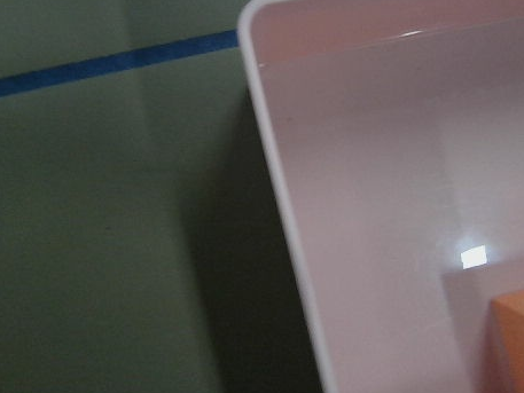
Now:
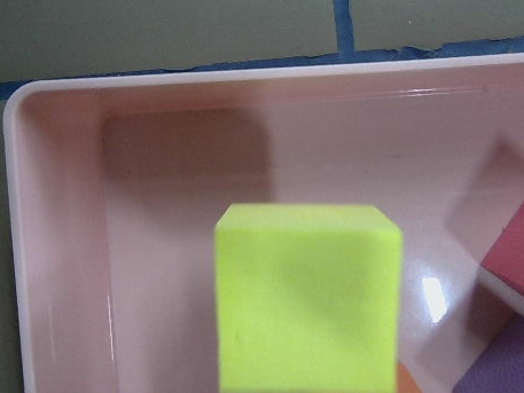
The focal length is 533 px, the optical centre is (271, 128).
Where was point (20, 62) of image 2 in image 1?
[167, 25]
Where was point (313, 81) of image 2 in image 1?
out of view
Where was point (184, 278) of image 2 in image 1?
[358, 219]
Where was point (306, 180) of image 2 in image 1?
[460, 106]
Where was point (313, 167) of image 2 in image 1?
[465, 93]
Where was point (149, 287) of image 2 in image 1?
[325, 232]
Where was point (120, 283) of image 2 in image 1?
[297, 232]
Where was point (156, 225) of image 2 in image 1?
[323, 168]
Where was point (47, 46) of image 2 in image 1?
[192, 6]
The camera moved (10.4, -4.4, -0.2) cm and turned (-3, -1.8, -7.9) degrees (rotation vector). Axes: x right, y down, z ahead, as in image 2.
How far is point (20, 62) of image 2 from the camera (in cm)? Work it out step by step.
Same point in image 1: (167, 25)
Lens distortion: small
Corrected for the turn = (167, 25) rotated by (3, 1.8, 7.9) degrees = (200, -16)
Parallax in x = 200 − 20 = 180 px
Pixels from centre = 200 − 271 = -71 px
Depth = (focal length × move right − pixels from centre × move ahead) ÷ parallax = (533 × 10.4 − (-71) × (-0.2)) ÷ 180 = (5543.2 − 14.2) ÷ 180 = 5529 ÷ 180 = 30.7 cm
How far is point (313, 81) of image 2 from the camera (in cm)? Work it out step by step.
Same point in image 1: out of view, so can't triangulate
Depth ≈ 23.6 cm
